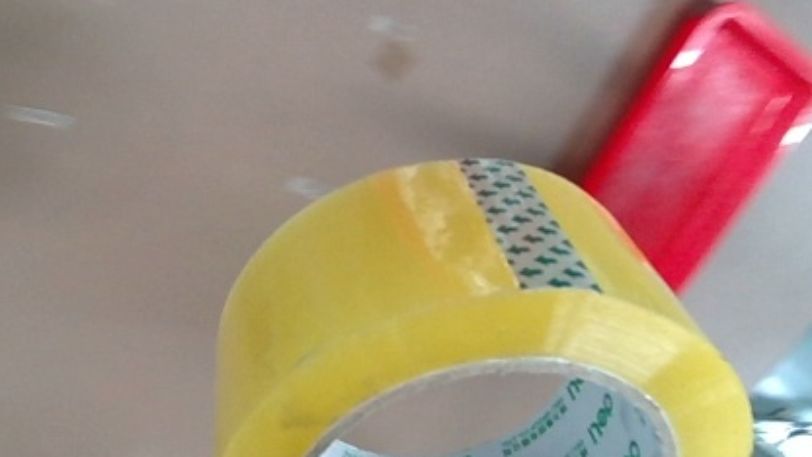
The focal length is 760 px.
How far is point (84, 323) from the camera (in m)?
0.55
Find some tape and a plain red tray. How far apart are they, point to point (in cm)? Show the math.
Tape: at (444, 280), depth ~ 12.3 cm
Plain red tray: at (730, 94), depth ~ 75.2 cm
Offset in the image plane ~ 43.6 cm
Depth offset = 75.2 - 12.3 = 62.9 cm
Total distance = sqrt(offset in the image plane**2 + depth offset**2) = sqrt(43.6**2 + 62.9**2) = 76.5 cm
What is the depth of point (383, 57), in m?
0.54
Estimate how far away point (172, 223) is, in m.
0.54
